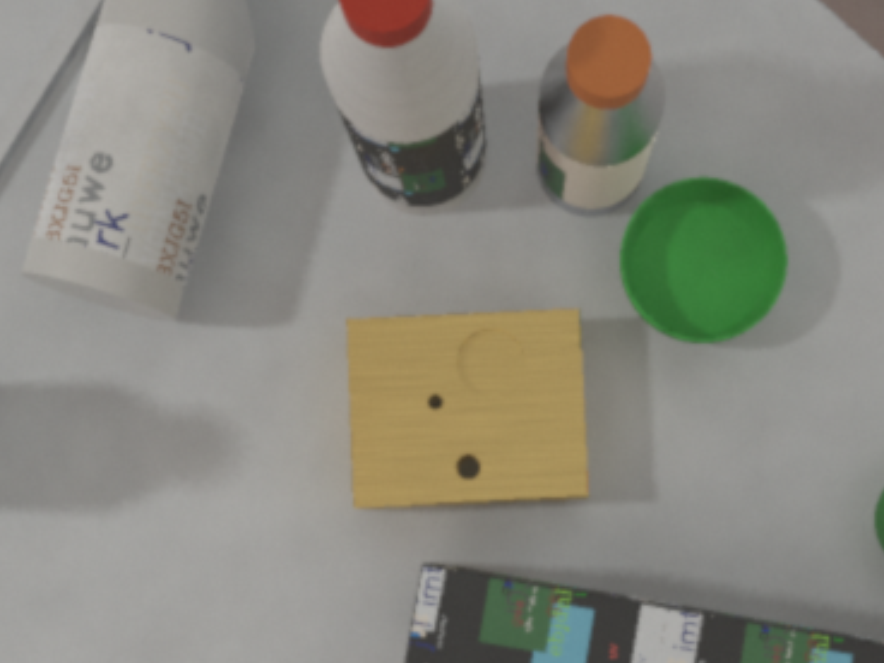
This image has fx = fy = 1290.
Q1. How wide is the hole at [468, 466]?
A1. 11mm

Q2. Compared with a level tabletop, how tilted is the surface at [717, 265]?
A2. 0 deg

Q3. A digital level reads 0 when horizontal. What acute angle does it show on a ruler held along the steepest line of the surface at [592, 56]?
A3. 0 deg

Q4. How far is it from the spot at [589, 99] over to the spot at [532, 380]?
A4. 131mm

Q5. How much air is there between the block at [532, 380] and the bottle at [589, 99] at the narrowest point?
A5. 47mm

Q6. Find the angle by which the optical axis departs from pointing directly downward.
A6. 10 deg

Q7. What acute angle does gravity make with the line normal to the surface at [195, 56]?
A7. 37 deg

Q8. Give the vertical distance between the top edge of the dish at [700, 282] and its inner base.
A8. 18mm

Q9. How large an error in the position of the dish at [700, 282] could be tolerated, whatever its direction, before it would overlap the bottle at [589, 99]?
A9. 8mm

